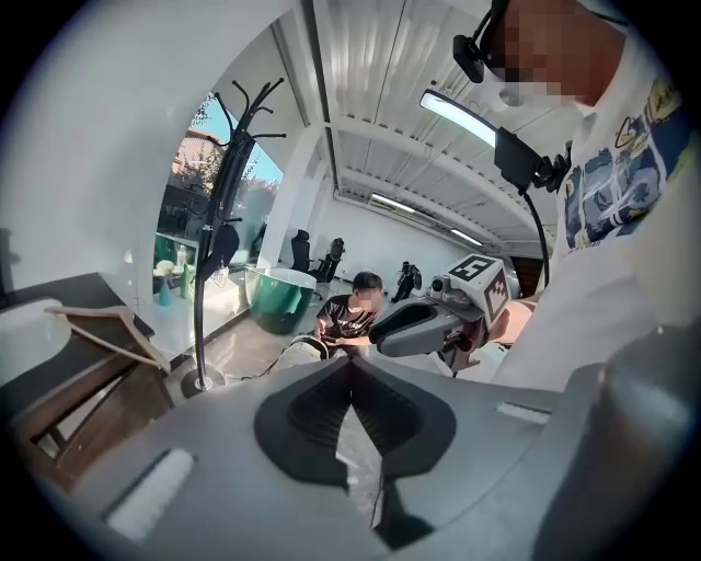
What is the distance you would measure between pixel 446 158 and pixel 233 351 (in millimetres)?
3385

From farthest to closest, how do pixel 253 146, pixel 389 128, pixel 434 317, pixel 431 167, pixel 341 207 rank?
pixel 341 207
pixel 431 167
pixel 389 128
pixel 253 146
pixel 434 317

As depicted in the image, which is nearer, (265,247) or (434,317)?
(434,317)

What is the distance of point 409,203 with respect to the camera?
3971 mm

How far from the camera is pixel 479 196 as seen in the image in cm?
244.0

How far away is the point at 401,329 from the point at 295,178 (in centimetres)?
234.2

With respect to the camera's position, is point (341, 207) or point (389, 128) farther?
point (341, 207)

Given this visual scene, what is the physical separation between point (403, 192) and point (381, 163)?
1028 mm

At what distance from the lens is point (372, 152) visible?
251.8 cm

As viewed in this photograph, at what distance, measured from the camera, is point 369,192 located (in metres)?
4.180

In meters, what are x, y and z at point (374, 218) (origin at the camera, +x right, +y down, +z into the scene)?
(0.688, -1.627, 4.507)

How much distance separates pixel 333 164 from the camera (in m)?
3.242

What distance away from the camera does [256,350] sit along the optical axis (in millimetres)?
1287

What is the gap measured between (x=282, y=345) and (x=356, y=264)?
139.61 inches

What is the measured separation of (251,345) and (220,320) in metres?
0.360

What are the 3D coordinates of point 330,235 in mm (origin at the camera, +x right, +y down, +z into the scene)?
(-557, -1181, 4654)

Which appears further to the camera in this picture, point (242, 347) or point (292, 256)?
point (292, 256)

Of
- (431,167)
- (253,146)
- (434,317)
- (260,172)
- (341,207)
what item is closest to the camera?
(434,317)

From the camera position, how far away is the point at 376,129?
1832mm

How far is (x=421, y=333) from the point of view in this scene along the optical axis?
169 mm

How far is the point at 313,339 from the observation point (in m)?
1.058

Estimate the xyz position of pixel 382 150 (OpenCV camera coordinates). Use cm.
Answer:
(55.5, -210.3, 235.8)

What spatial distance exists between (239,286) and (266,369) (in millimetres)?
812
